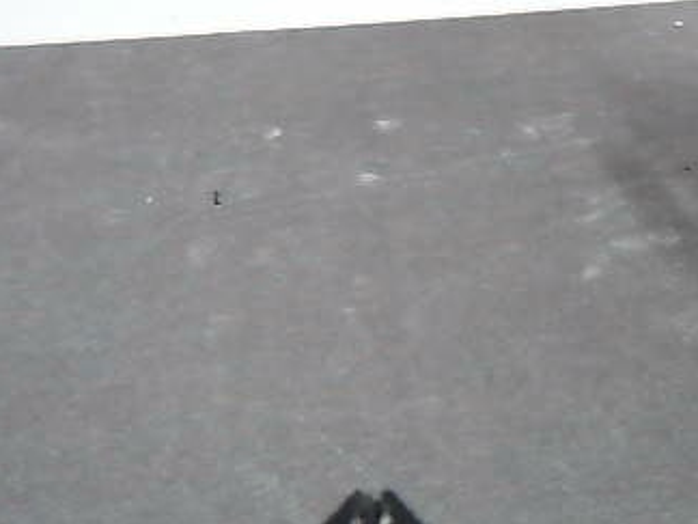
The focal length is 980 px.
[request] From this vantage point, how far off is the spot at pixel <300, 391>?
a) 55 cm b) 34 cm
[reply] b) 34 cm
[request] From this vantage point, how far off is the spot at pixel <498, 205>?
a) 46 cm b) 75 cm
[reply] a) 46 cm
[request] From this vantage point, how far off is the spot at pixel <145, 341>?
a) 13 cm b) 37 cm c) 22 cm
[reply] b) 37 cm
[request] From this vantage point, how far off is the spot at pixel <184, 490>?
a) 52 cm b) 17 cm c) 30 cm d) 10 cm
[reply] c) 30 cm
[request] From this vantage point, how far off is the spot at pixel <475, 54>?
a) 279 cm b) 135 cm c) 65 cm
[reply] c) 65 cm
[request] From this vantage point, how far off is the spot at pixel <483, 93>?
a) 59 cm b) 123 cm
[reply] a) 59 cm
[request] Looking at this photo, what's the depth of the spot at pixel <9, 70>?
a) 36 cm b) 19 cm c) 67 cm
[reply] c) 67 cm
